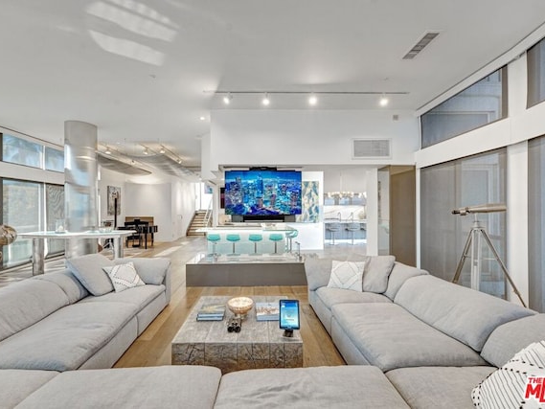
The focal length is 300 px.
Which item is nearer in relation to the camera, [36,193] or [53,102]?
[53,102]

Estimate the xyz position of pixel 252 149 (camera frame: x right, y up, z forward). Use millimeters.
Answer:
(-387, 1038, 5784)

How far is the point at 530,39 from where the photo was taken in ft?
11.4

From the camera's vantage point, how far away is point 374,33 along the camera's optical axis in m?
3.29

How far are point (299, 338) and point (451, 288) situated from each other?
1.43 meters

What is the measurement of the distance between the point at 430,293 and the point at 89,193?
6.50 meters

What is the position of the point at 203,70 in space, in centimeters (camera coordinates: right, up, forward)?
(-94, 181, 409)

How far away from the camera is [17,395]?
1.61 metres

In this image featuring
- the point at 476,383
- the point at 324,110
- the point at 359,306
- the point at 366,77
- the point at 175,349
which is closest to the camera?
the point at 476,383

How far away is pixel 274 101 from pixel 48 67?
10.8 feet

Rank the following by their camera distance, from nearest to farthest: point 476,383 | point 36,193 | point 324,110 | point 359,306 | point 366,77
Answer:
point 476,383 → point 359,306 → point 366,77 → point 324,110 → point 36,193

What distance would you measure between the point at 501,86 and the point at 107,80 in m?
5.42

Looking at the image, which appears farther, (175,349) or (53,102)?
(53,102)

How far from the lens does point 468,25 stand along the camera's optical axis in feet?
10.5

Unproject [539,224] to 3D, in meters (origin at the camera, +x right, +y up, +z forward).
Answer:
(3.04, -0.23, 3.56)

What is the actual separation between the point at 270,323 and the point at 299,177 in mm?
4082

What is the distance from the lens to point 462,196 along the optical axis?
4.94 m

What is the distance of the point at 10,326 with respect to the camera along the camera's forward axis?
7.73 ft

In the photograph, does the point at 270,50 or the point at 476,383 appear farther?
the point at 270,50

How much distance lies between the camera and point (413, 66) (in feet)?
13.5

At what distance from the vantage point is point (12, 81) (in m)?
4.30

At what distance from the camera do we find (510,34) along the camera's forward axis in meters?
3.41

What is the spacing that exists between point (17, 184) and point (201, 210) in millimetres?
11126
